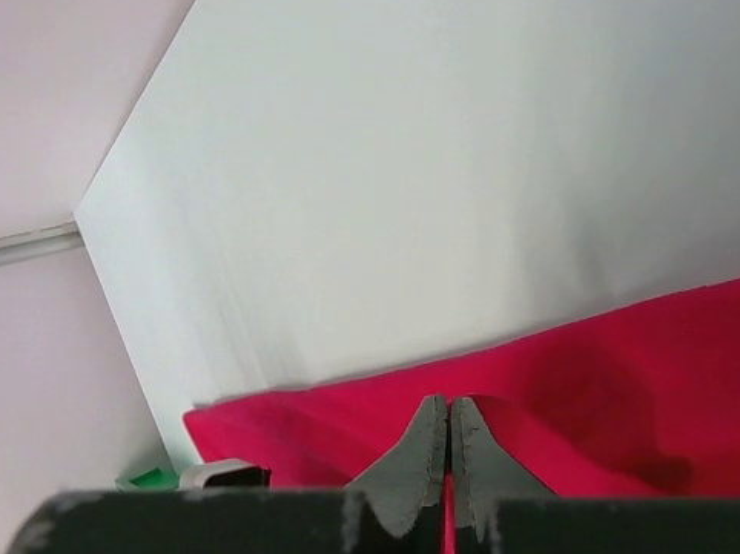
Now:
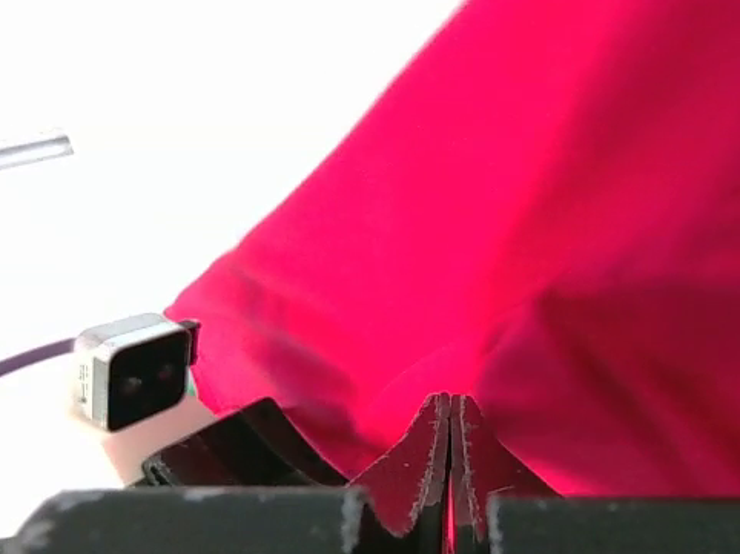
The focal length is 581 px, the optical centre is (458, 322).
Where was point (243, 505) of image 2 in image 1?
on the gripper
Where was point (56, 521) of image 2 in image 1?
on the gripper
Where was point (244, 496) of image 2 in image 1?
on the gripper
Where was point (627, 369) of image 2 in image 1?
out of view
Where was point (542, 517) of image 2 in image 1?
on the gripper
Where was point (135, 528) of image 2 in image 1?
on the gripper
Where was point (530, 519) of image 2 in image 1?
on the gripper
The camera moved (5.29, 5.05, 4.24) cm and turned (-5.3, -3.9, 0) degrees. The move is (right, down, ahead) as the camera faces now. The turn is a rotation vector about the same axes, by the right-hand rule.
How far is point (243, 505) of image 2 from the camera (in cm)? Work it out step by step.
Match in image 1: it moves with the camera, so can't triangulate
Estimated depth ≈ 3.4 cm
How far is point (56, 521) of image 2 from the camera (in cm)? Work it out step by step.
Match in image 1: it moves with the camera, so can't triangulate
Estimated depth ≈ 3.3 cm
